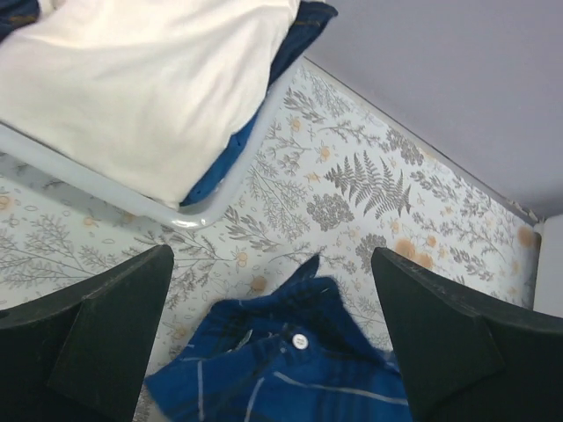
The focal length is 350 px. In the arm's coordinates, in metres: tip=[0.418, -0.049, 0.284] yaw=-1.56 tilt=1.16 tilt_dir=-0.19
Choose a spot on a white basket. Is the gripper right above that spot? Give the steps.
White basket: at (196, 215)
Spot straight below the gripper: (174, 281)
Offset right in the picture ≈ 0.000 m
Offset up in the picture ≈ 0.053 m
Picture right, in the arm's axes = (cos(yaw), sin(yaw)) = (cos(-1.56), sin(-1.56)) = (0.011, -1.000)
Picture up, in the arm's axes = (-sin(yaw), cos(yaw)) = (1.000, 0.011)
Move = offset right · picture right + offset up · picture up = 0.000 · (0.011, -1.000) + 0.053 · (1.000, 0.011) = (0.053, 0.001) m
Goal = tip + move = (0.418, -0.049) + (0.053, 0.001) = (0.471, -0.048) m
Length of the move = √(0.053² + 0.001²) = 0.053 m
Lined up (within 0.02 m)? 0.053 ≥ 0.02, so no
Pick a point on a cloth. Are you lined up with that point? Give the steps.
Cloth: at (127, 88)
Spot straight below the gripper: (174, 281)
Offset right in the picture ≈ -0.068 m
Offset up in the picture ≈ 0.156 m
Picture right, in the arm's axes = (cos(yaw), sin(yaw)) = (cos(-1.56), sin(-1.56)) = (0.011, -1.000)
Picture up, in the arm's axes = (-sin(yaw), cos(yaw)) = (1.000, 0.011)
Move = offset right · picture right + offset up · picture up = -0.068 · (0.011, -1.000) + 0.156 · (1.000, 0.011) = (0.155, 0.070) m
Goal = tip + move = (0.418, -0.049) + (0.155, 0.070) = (0.573, 0.021) m
Length of the move = √(0.155² + 0.070²) = 0.170 m
Lined up (within 0.02 m)? 0.170 ≥ 0.02, so no
